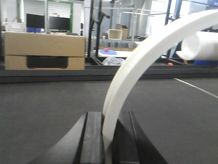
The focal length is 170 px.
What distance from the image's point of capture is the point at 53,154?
0.238 ft

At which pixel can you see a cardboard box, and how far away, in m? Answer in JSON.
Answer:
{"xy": [44, 51], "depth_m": 1.009}

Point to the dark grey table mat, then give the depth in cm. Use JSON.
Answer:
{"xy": [41, 102], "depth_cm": 78.2}

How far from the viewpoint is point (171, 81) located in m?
1.25

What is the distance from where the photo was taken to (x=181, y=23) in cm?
9.1

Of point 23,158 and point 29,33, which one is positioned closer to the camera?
point 23,158

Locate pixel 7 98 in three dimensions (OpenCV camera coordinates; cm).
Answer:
(-45.7, 11.4, 80.5)

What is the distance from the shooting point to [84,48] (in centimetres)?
106.8

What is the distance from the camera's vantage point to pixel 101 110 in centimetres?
72.0

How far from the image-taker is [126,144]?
0.08m

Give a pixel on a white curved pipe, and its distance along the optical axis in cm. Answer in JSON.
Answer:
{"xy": [136, 63], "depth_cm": 9.3}

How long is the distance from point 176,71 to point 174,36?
132.7 centimetres

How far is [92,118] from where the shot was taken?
0.340 ft

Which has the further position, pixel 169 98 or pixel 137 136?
pixel 169 98

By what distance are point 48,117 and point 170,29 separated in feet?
2.17

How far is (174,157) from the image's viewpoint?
51.3 centimetres

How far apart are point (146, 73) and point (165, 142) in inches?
27.26

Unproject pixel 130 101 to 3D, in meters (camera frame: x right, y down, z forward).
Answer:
(0.131, 0.141, 0.873)

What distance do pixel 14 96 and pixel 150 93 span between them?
0.72 metres

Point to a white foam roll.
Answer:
(201, 46)

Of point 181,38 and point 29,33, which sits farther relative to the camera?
point 29,33
